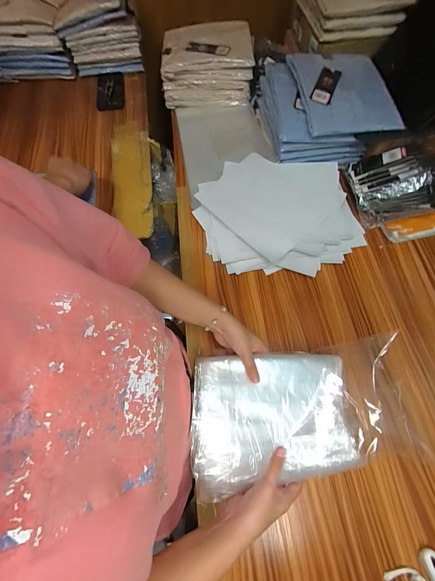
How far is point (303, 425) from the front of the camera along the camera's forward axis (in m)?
0.397

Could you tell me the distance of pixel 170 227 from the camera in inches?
29.97

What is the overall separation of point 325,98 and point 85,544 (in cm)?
78.0

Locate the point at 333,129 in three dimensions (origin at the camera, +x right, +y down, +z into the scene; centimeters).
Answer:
(25.3, -35.1, 55.5)

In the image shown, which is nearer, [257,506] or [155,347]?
[155,347]

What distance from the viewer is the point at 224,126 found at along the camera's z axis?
756 millimetres

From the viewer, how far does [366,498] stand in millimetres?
422

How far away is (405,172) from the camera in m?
0.530

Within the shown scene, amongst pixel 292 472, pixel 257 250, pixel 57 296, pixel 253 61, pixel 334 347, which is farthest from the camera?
pixel 253 61

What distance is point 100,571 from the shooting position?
16.6cm

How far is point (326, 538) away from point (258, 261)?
19.29 inches

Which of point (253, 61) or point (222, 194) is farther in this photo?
point (253, 61)

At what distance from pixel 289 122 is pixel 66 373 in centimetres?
67.0

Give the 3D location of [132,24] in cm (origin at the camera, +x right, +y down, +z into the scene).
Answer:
(-25.2, -78.9, 75.4)

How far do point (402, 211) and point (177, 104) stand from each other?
0.700 meters

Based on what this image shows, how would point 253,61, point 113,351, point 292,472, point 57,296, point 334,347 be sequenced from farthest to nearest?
point 253,61 → point 334,347 → point 292,472 → point 113,351 → point 57,296

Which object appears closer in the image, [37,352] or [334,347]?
[37,352]

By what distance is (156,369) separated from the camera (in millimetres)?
230

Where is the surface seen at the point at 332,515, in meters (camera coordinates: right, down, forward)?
(0.191, 0.372, 0.420)

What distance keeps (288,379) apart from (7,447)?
376 millimetres

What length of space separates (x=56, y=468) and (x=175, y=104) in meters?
0.919

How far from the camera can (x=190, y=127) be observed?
79.1cm

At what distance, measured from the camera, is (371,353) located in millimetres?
468
